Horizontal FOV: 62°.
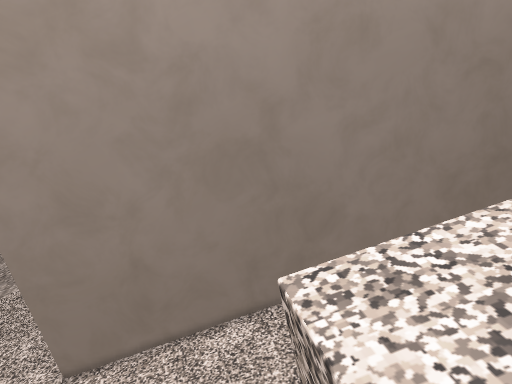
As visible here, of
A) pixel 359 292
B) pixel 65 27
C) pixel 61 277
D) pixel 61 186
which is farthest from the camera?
pixel 61 277

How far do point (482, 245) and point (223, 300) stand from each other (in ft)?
3.686

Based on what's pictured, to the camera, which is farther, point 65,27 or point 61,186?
point 61,186

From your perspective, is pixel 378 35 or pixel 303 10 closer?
pixel 303 10

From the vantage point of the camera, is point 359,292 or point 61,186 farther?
point 61,186

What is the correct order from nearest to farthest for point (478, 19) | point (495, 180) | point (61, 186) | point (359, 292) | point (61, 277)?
point (359, 292) → point (61, 186) → point (61, 277) → point (478, 19) → point (495, 180)

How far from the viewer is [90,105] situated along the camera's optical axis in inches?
39.36

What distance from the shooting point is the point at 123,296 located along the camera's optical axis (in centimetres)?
117.7

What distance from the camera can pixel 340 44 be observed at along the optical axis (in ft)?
3.634

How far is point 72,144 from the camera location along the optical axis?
40.03 inches

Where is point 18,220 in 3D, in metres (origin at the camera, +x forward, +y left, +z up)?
(1.040, 0.582, -0.070)

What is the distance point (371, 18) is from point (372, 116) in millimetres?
257

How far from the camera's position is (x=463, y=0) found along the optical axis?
3.796ft

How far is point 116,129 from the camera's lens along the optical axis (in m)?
1.032

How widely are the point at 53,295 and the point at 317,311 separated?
112.0 cm

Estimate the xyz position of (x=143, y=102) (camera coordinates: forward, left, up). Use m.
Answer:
(1.028, 0.272, 0.217)

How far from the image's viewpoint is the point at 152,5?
96.6 centimetres

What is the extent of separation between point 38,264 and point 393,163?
3.342 feet

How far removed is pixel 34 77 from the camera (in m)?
0.951

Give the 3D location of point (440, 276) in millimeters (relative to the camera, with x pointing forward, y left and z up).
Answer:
(186, -81, -37)

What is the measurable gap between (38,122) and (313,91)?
681mm

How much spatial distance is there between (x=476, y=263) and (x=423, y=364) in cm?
6.5

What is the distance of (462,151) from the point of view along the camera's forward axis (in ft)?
4.313
